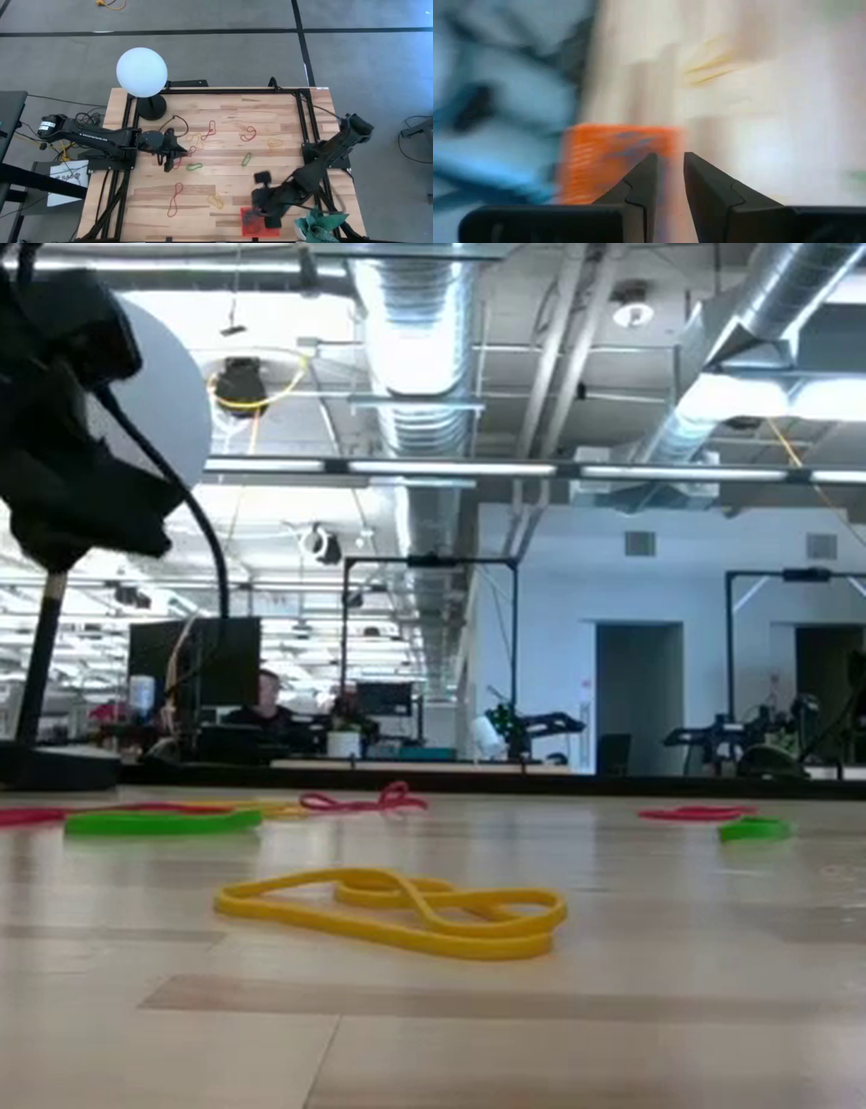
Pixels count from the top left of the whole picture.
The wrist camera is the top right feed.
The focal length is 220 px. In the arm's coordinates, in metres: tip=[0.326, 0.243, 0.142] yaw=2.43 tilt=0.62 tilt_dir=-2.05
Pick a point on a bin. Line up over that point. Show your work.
Bin: at (616, 162)
Going straight down, the gripper lands at: (680, 170)
Gap right in the image: about -0.076 m
Gap up in the image: about 0.010 m
Image right, in the arm's axes = (cos(yaw), sin(yaw)) = (cos(2.43), sin(2.43)) = (-0.757, 0.653)
Image up, in the arm's axes = (-sin(yaw), cos(yaw)) = (-0.653, -0.757)
Move = gap right * image right + gap up * image up = -0.076 * (-0.757, 0.653) + 0.010 * (-0.653, -0.757) = (0.051, -0.057) m
New position = tip + move = (0.326, 0.243) + (0.051, -0.057) = (0.377, 0.186) m
Distance to move = sqrt(0.051^2 + (-0.057)^2) = 0.076 m
Lined up before moving (within 0.02 m)? 0.076 >= 0.02, so no
